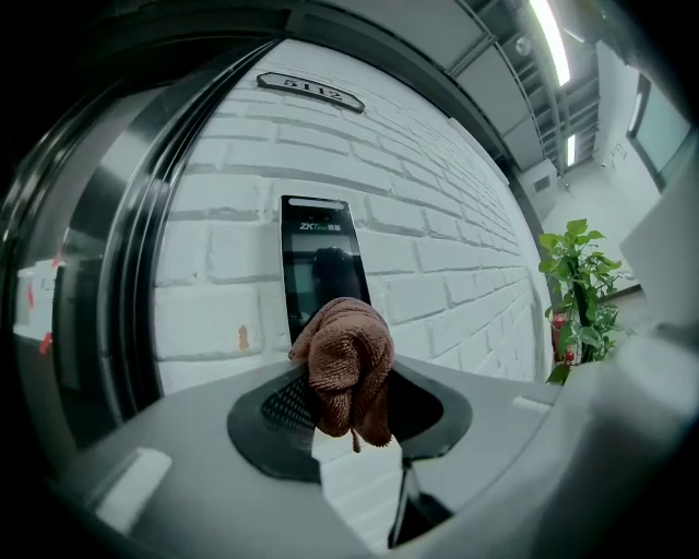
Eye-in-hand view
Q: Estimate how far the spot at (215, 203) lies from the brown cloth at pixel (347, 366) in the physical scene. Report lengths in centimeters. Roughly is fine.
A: About 18 cm.
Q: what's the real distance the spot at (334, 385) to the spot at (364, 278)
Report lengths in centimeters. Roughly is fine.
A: It's about 9 cm.
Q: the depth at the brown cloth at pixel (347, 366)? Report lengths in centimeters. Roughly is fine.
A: 8 cm or so.
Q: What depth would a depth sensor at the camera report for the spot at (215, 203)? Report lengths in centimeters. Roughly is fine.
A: About 13 cm.
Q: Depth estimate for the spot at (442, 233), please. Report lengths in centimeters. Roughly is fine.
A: It's about 29 cm away.
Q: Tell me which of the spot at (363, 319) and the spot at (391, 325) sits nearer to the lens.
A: Looks like the spot at (363, 319).
